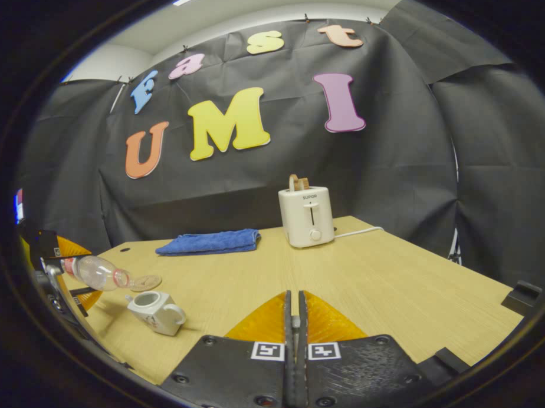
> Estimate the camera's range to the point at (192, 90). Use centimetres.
79.3 cm.
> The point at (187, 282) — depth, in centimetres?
37.6 cm.
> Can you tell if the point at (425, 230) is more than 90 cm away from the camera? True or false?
False.
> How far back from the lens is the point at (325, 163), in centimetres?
71.4 cm.
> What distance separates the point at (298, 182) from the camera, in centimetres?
59.0 cm.
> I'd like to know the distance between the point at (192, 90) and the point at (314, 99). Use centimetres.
62.6 cm.
